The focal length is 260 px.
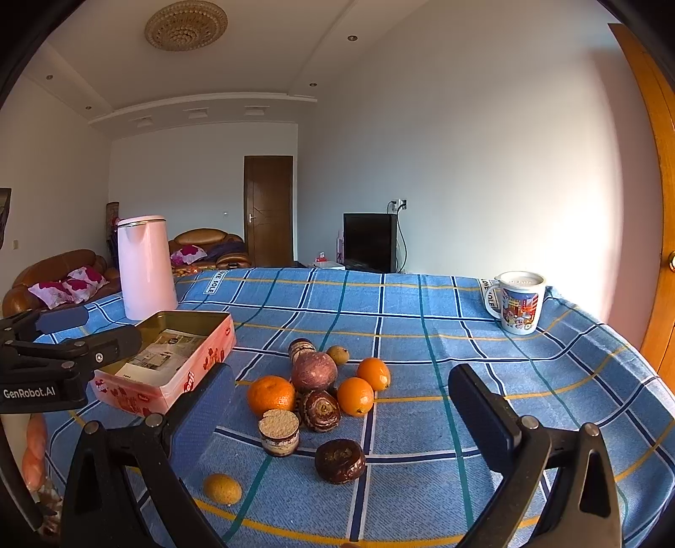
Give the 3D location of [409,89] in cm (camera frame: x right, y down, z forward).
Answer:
(51.0, -148.9, 144.8)

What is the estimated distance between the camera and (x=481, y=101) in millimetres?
974

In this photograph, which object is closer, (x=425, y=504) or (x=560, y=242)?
(x=425, y=504)

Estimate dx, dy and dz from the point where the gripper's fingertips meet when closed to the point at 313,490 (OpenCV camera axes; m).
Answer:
(-0.021, 0.110, 0.019)

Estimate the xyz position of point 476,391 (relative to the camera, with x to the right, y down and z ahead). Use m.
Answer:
(0.051, 0.038, 0.082)

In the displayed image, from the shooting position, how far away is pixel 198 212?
373.6cm

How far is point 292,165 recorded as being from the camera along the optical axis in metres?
4.290

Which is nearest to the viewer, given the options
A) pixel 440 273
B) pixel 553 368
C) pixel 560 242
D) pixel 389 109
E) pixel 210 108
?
pixel 553 368

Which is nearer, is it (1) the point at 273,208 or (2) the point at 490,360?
(2) the point at 490,360

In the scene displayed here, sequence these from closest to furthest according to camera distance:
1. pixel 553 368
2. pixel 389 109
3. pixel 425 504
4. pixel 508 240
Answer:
pixel 425 504 → pixel 553 368 → pixel 508 240 → pixel 389 109

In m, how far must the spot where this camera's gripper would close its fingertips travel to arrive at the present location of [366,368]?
0.151

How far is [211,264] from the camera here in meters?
3.076

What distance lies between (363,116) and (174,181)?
129.42 inches

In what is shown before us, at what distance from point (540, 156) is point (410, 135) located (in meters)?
1.025

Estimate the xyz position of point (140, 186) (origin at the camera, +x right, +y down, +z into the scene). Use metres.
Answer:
(-3.376, -1.757, 3.141)

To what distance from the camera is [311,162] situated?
3519 mm

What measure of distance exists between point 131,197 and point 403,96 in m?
4.323

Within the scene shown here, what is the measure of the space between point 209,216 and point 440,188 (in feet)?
12.364

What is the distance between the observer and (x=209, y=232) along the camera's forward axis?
11.881 feet

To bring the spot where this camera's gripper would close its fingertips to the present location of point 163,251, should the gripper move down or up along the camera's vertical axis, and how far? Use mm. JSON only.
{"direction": "up", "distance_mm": 120}

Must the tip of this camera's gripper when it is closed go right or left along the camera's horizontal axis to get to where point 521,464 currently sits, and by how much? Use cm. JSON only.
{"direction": "right", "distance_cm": 4.8}

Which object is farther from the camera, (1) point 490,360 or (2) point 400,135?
(2) point 400,135

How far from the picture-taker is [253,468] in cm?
16.2

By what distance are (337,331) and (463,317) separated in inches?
9.64

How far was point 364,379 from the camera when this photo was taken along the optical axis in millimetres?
267

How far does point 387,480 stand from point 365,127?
2.570 meters

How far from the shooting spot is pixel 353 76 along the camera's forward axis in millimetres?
2086
